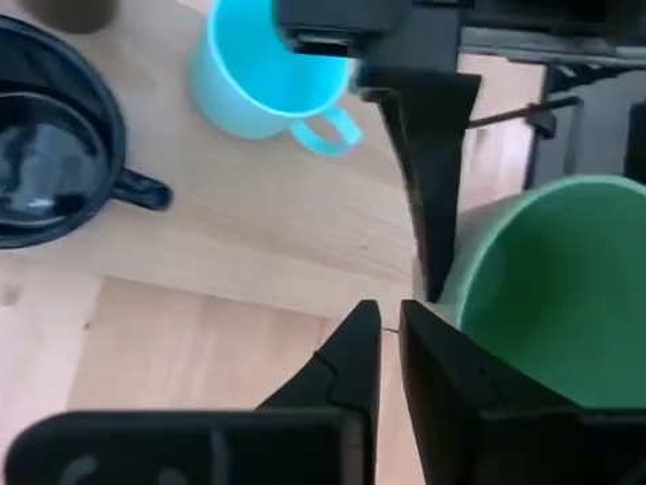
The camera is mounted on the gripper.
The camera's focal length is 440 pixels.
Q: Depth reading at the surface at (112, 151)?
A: 22.1cm
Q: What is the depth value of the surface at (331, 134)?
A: 36.4cm
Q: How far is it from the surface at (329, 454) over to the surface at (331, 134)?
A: 34.6cm
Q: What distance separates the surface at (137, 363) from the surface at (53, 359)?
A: 5.6cm
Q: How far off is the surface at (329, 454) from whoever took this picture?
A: 3.6cm
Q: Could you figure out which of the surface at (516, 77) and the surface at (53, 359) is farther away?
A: The surface at (516, 77)
